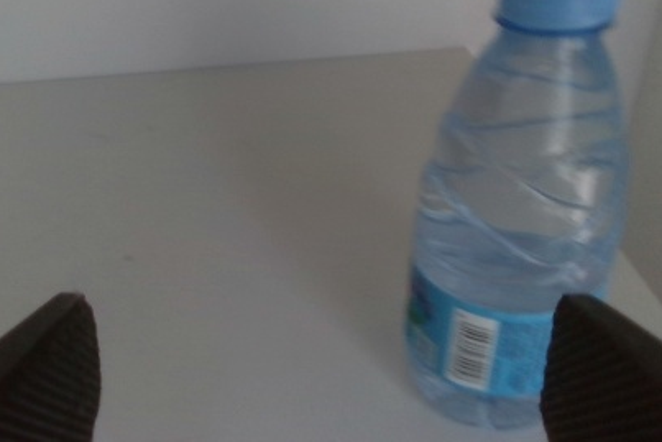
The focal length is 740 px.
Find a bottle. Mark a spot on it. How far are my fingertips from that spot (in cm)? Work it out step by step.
Where the fingertips would meet: pixel (327, 343), depth ~ 11.9 cm
Bottle: pixel (521, 206), depth ~ 23.0 cm
Forward = object depth - fingertip depth = 23.0 - 11.9 = 11.1 cm
Right of the fingertips ~ 6.6 cm
Down from the fingertips ~ -1.3 cm
Straight-line distance = sqrt(forward**2 + right**2 + down**2) = sqrt(11.1**2 + 6.6**2 + (-1.3)**2) = 13.0 cm
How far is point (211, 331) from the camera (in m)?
0.327
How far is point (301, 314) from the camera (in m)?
0.334
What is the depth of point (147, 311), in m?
0.338
